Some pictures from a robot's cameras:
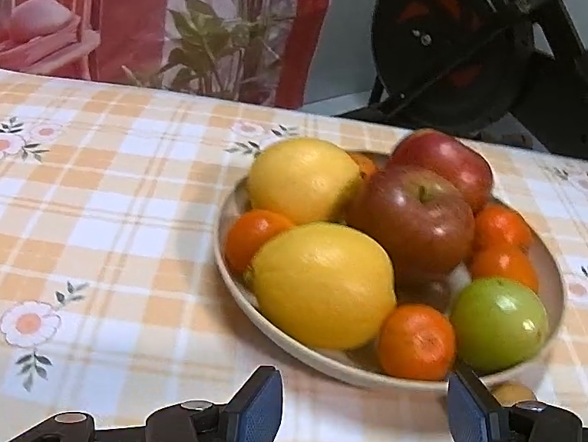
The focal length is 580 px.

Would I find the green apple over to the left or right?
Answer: Right.
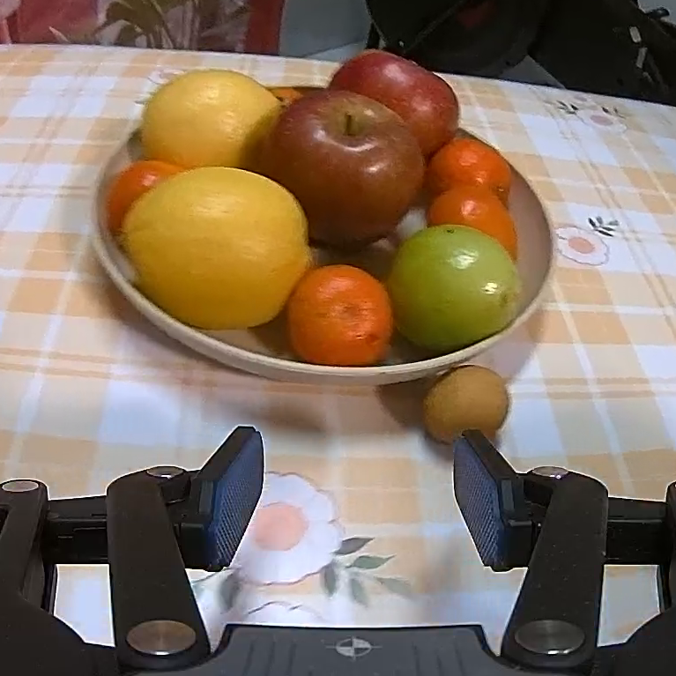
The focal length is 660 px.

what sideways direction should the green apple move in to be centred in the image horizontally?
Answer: Left.
